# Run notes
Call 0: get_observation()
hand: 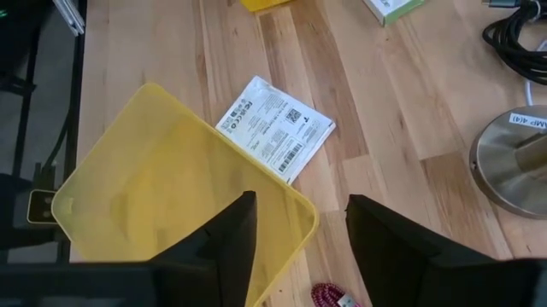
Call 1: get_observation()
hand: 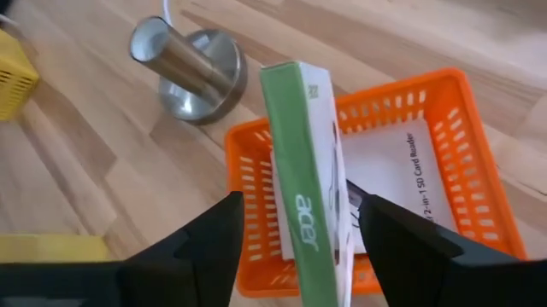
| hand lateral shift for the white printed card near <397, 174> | Right by 70 millimetres. |
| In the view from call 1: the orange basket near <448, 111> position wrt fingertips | Right by 89 millimetres, then up by 22 millimetres, then forward by 66 millimetres. |
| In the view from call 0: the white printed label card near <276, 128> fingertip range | 212 millimetres. |
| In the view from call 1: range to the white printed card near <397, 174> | 189 millimetres. |
